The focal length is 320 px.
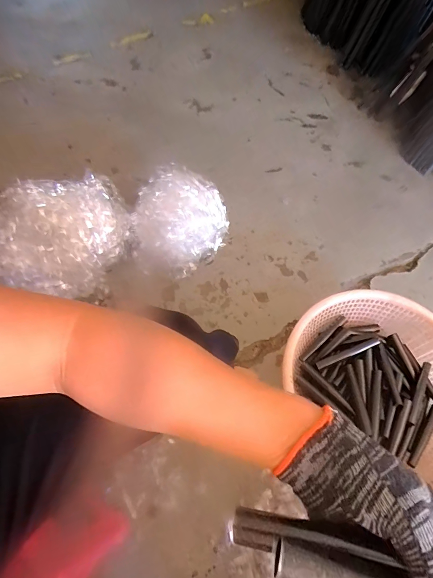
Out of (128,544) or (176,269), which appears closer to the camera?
(128,544)

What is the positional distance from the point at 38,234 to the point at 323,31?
52.83 inches

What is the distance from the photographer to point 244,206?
3.193 feet

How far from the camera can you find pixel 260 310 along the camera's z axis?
839mm

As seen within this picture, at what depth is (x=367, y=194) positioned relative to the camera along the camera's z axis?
3.377 feet

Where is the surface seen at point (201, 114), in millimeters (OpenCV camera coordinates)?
(-55, -629, 1158)

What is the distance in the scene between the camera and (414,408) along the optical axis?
68.6 centimetres

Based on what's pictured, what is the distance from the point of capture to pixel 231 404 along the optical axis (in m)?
0.237

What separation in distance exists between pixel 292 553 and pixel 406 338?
27.89 inches

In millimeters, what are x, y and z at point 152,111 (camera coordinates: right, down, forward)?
(-238, -661, 1201)

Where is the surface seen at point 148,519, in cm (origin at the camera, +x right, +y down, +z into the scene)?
(-13.3, 45.4, 63.4)

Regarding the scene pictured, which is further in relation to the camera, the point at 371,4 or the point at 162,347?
the point at 371,4

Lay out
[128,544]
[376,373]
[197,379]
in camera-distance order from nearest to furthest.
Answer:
[197,379] → [128,544] → [376,373]

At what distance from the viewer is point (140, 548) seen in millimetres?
613

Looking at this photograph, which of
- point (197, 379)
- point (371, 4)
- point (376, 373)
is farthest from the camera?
point (371, 4)

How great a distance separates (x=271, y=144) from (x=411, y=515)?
1.060 meters

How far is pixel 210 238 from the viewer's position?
2.600ft

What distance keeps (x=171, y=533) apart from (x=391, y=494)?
59.6cm

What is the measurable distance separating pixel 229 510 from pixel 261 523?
493 mm

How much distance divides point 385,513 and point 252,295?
0.676 m

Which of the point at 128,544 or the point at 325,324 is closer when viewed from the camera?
the point at 128,544

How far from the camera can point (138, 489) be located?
652 mm

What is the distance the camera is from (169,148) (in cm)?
127.0
